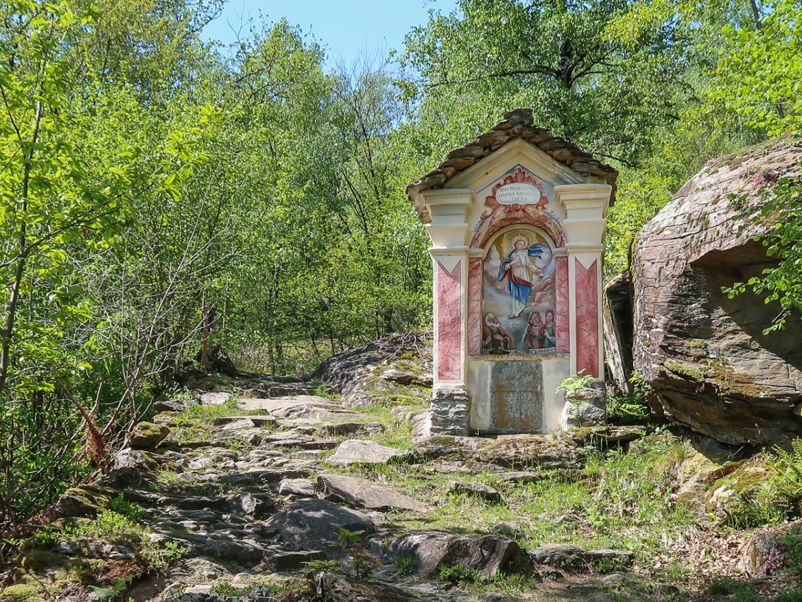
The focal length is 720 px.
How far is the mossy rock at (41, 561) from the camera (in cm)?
541.8
